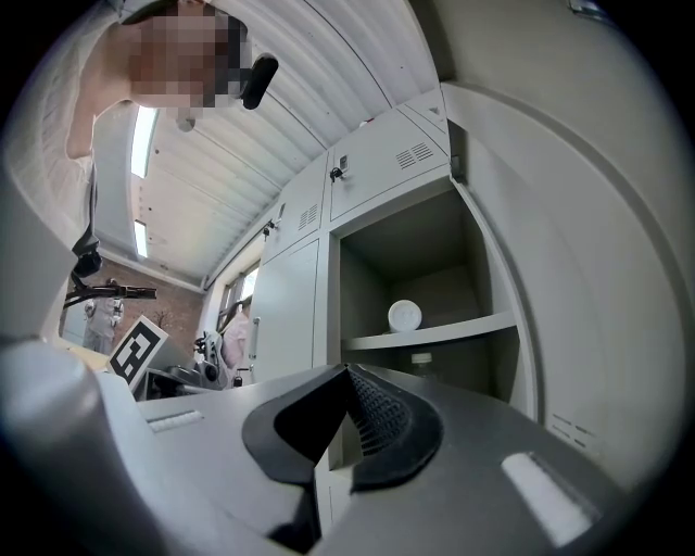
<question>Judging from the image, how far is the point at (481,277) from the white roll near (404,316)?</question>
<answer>23.2 centimetres</answer>
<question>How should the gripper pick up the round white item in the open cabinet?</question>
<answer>Grip its sides gently so it doesn't roll.</answer>
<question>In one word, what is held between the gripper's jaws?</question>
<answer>Nothing</answer>
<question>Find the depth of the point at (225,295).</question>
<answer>312.0 centimetres</answer>
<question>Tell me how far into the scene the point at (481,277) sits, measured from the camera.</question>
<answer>31.3 centimetres</answer>
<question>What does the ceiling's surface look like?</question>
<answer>It is pale with long raised ridges running across it.</answer>
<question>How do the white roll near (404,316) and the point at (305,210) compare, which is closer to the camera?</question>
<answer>the white roll near (404,316)</answer>
